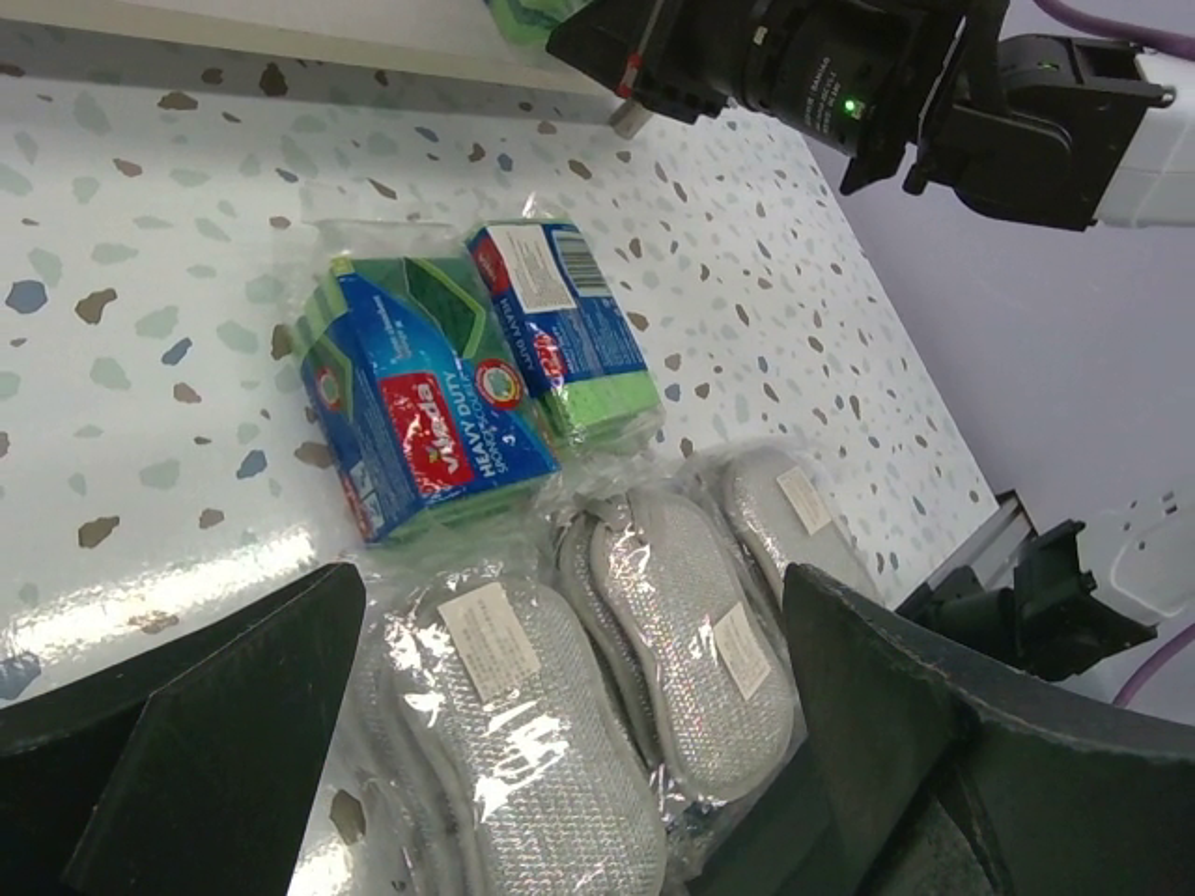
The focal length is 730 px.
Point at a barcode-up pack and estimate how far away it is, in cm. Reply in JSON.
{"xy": [579, 359], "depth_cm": 36.4}
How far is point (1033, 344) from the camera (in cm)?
75.3
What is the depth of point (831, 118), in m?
0.323
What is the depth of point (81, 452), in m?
0.273
